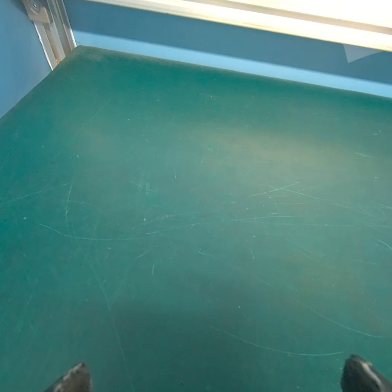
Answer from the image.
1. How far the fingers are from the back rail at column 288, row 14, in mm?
325 millimetres
